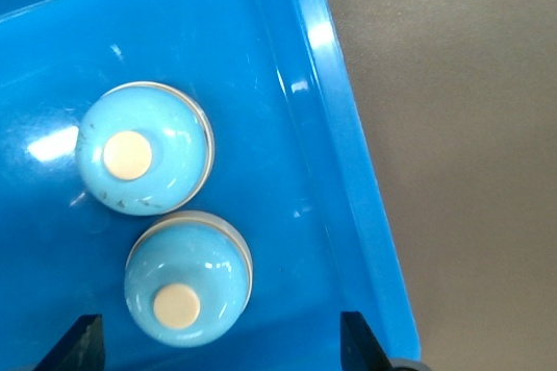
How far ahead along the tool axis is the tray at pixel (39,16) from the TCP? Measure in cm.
4.9
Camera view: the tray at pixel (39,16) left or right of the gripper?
left
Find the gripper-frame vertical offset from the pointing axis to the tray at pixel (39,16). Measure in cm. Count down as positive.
-13.2
